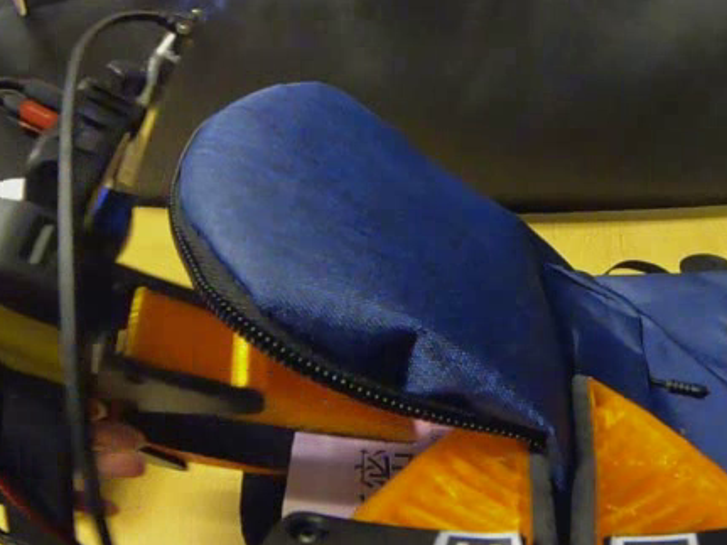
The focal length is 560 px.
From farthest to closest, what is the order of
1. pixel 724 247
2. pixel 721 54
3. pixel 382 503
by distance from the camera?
pixel 724 247 → pixel 721 54 → pixel 382 503

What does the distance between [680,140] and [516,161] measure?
18.0 centimetres

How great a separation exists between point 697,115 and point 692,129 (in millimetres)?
19

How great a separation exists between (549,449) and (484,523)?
1.05 inches

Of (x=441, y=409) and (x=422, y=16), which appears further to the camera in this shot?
(x=422, y=16)

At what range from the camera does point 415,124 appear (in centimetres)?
54.4

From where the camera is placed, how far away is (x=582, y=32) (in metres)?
0.429

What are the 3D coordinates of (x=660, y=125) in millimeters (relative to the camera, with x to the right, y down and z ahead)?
(300, -167, 476)

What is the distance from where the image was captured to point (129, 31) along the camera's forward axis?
1.730ft

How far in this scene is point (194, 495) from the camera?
327 millimetres

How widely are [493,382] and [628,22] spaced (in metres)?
0.465

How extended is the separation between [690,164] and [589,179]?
0.117 metres

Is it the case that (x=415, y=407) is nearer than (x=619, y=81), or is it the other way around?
(x=415, y=407)

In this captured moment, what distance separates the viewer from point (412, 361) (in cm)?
11.3

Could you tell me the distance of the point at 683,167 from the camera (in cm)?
50.5

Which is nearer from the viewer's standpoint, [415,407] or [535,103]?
[415,407]

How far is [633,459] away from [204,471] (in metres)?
0.322

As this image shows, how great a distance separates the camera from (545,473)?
9.9 centimetres

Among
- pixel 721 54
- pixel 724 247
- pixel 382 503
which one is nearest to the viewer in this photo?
pixel 382 503

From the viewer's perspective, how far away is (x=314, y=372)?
0.360ft

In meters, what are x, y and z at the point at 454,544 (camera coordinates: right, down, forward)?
(0.009, 0.050, 0.078)

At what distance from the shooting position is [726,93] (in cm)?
42.9

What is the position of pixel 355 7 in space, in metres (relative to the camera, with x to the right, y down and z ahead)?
(-0.024, -0.275, 0.464)
